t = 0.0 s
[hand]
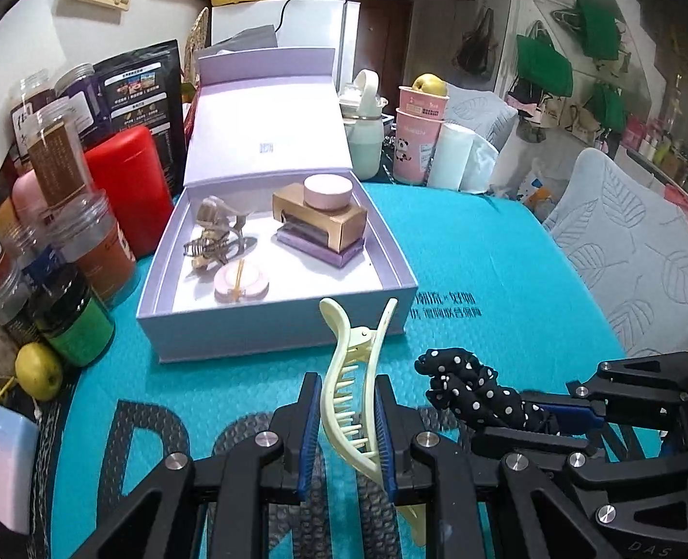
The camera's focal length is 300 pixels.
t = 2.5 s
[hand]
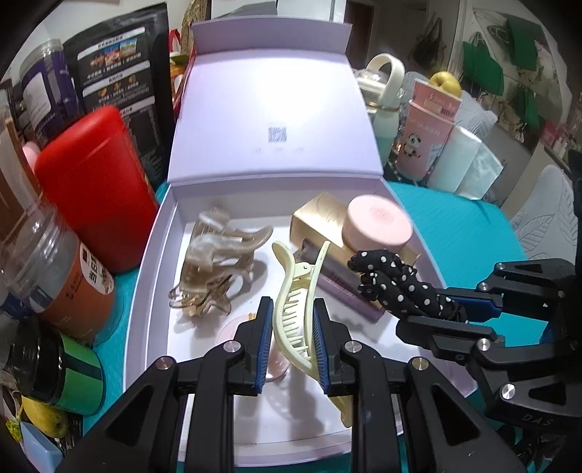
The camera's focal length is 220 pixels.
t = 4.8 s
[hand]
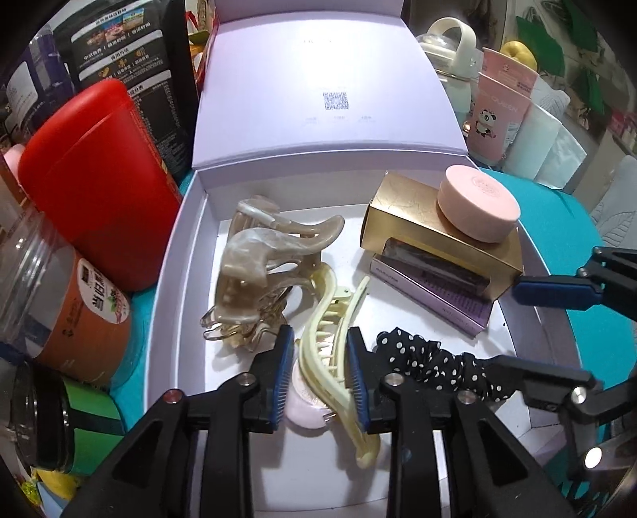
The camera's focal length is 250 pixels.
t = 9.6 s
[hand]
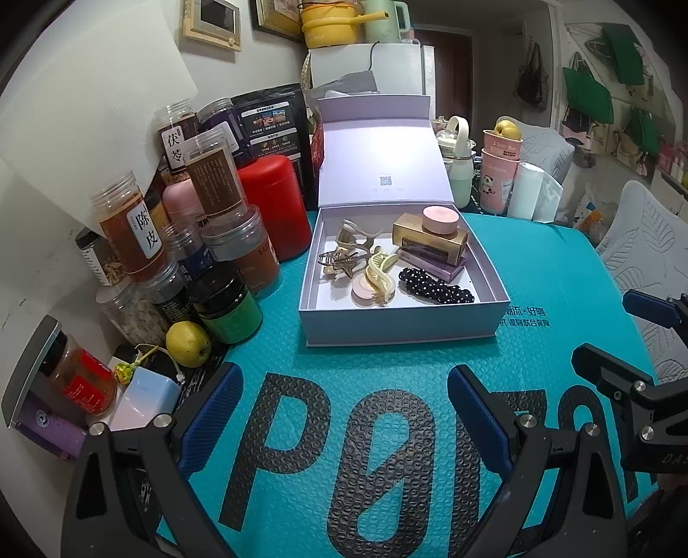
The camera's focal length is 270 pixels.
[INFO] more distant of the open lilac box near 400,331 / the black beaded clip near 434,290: the black beaded clip
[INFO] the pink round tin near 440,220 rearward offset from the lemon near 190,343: 5.8 cm
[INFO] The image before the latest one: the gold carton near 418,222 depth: 12.0 cm
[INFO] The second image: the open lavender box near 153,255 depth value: 15.2 cm
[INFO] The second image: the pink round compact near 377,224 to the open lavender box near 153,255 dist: 16.7 cm
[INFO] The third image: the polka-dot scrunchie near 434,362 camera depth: 10.9 cm
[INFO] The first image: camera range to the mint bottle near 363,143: 44.0 cm
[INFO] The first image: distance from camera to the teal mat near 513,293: 31.5 cm
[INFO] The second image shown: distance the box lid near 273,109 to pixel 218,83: 8.3 cm
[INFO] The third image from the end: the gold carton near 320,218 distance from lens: 17.2 cm
